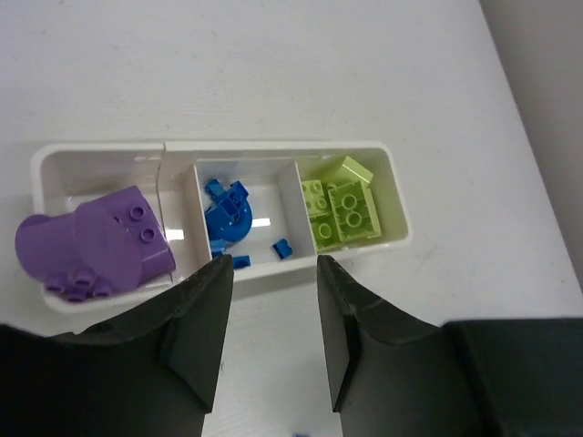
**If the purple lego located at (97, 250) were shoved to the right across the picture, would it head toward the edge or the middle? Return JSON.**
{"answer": "the middle"}

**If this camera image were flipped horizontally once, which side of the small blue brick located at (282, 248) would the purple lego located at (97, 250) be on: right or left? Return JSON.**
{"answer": "right"}

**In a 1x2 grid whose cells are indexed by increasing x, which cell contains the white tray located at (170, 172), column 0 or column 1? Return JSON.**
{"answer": "column 0"}

